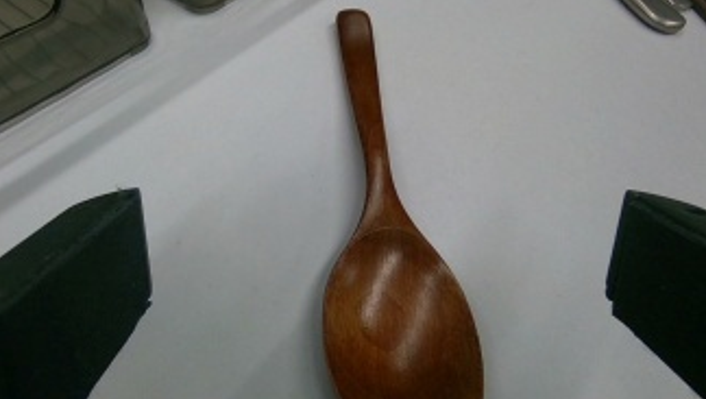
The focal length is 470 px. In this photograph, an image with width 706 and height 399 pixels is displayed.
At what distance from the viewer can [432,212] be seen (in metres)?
0.166

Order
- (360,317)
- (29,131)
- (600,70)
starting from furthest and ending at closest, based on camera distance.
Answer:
(600,70)
(29,131)
(360,317)

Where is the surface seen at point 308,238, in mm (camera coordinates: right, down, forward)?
(-15, 13, 156)

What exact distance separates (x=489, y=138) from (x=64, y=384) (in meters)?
0.162

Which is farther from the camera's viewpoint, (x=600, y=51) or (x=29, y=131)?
(x=600, y=51)

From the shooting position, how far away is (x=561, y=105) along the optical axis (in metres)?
0.202

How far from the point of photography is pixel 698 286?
0.239 feet

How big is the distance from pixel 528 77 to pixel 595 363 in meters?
0.122

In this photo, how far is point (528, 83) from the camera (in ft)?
0.680

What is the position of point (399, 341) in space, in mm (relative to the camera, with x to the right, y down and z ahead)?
(12, 38, 130)

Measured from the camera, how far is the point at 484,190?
174mm

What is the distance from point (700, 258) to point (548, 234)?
9.5cm

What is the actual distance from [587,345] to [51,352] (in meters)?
0.140

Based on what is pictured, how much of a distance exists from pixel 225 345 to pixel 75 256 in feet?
0.255

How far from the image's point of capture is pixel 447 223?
16.4 centimetres

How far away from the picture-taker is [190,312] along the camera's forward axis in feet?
0.456

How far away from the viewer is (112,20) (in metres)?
0.178

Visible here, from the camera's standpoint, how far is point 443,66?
209 millimetres

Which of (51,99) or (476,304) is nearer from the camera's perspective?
(476,304)

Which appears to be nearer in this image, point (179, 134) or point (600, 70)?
point (179, 134)

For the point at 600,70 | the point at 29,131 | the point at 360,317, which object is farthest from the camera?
the point at 600,70

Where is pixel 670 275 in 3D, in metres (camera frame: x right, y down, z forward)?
(0.050, 0.012, 0.077)
